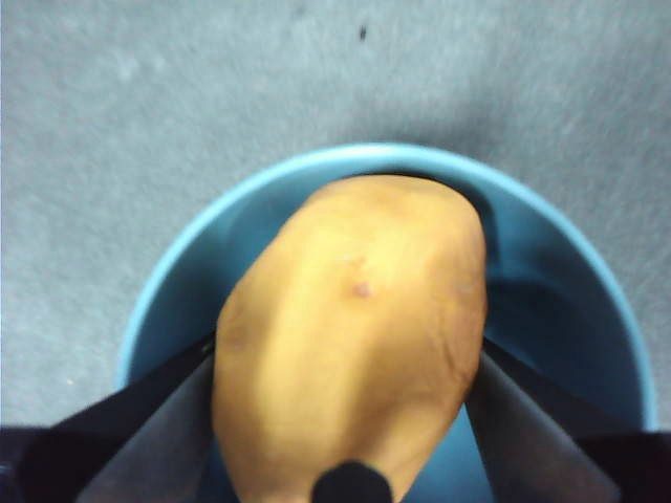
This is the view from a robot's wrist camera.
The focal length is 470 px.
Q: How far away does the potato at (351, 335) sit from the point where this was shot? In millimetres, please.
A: The distance from the camera to the potato at (351, 335) is 87 mm.
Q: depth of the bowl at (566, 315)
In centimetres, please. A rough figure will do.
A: From the viewpoint of this photo, the bowl at (566, 315) is 13 cm away.
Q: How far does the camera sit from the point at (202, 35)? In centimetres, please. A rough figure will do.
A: The camera is separated from the point at (202, 35) by 18 cm.
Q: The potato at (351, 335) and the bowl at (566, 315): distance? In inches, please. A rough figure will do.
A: The Euclidean distance from the potato at (351, 335) to the bowl at (566, 315) measures 3 in.
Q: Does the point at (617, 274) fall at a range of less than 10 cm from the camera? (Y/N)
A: N.
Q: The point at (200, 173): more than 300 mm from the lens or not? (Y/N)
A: N.
